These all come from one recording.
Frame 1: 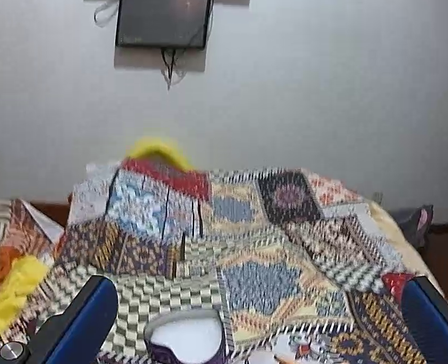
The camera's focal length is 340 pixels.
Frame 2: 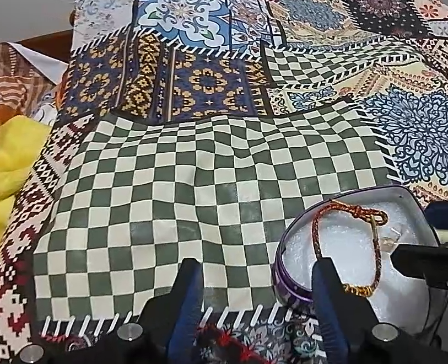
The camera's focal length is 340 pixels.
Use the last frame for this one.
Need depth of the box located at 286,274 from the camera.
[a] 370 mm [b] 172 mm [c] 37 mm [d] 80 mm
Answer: [b] 172 mm
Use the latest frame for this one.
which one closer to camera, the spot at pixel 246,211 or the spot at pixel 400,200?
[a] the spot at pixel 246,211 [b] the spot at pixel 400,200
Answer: [b] the spot at pixel 400,200
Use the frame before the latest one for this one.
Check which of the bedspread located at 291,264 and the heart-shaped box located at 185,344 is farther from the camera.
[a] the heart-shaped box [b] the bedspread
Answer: [b] the bedspread
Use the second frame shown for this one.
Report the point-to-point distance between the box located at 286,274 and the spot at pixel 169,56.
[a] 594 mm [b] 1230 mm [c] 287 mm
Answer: [c] 287 mm
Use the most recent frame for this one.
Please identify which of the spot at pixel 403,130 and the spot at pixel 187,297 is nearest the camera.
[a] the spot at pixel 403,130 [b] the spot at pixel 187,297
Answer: [b] the spot at pixel 187,297
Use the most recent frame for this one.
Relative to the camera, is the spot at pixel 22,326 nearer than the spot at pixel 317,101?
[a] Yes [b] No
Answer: [a] Yes
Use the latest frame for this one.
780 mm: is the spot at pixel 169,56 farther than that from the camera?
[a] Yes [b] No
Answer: [b] No
